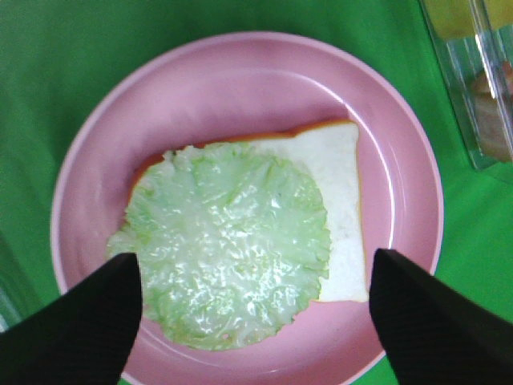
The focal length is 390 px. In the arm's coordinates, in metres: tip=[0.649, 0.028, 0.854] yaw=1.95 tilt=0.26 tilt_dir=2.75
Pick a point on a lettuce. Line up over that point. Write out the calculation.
Lettuce: at (229, 248)
Going straight down, the gripper lands at: (221, 206)
Gap right in the picture ≈ 0.005 m
Gap up in the picture ≈ -0.023 m
Picture right, in the arm's axes = (cos(yaw), sin(yaw)) = (cos(1.95), sin(1.95)) = (-0.370, 0.929)
Picture up, in the arm's axes = (-sin(yaw), cos(yaw)) = (-0.929, -0.370)
Move = gap right × picture right + gap up × picture up = 0.005 × (-0.370, 0.929) + (-0.023) × (-0.929, -0.370) = (0.020, 0.013) m
Target = tip + move = (0.649, 0.028) + (0.020, 0.013) = (0.669, 0.041) m
Length of the move = √(0.020² + 0.013²) = 0.024 m
Already lined up (within 0.02 m)? 0.024 ≥ 0.02, so no
